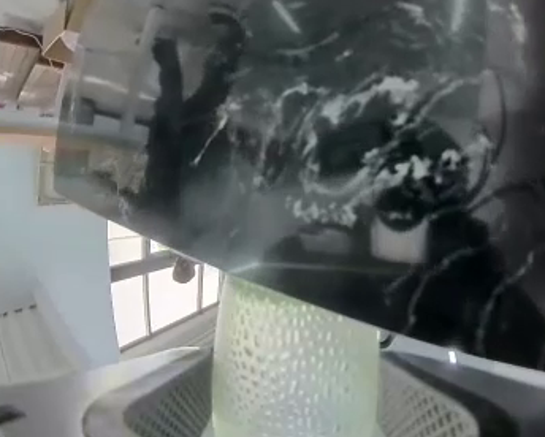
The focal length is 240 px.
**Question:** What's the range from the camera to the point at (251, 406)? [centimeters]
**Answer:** around 7.6 cm

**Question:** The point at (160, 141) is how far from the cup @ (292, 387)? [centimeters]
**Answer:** around 10.4 cm

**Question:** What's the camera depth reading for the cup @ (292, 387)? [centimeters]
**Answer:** around 7.2 cm

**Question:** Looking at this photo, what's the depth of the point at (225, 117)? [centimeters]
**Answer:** around 7.6 cm

